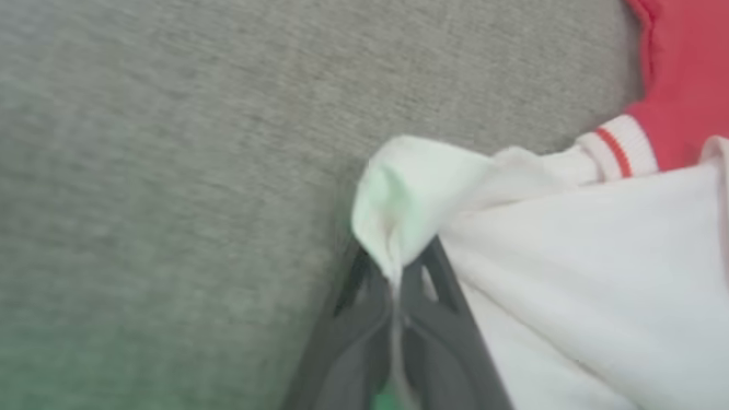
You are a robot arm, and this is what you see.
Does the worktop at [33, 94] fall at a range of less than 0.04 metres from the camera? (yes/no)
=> no
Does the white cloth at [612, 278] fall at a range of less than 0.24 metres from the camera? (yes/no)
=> yes
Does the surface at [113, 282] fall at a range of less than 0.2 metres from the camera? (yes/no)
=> yes
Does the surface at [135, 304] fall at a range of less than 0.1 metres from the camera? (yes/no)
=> yes
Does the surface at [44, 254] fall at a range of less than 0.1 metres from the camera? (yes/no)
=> yes
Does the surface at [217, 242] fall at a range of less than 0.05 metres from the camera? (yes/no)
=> no
